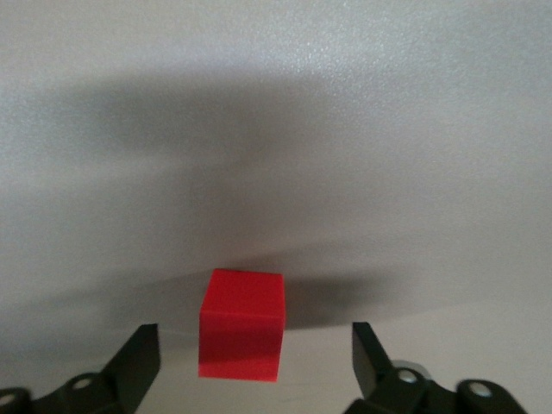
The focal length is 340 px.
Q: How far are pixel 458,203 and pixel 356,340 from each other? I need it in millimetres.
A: 79 mm
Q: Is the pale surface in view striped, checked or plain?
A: Plain
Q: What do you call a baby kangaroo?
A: A joey
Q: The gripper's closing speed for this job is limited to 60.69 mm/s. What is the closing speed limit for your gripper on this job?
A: The closing speed limit is 60.69 mm/s.
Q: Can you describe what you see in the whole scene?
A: A single red block sits on a pale, greyish surface with soft shadows spread across it. Two black gripper fingers with visible screws reach in from the bottom corners, one on each side of the block.
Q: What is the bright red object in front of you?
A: It is a plain cube-shaped block.
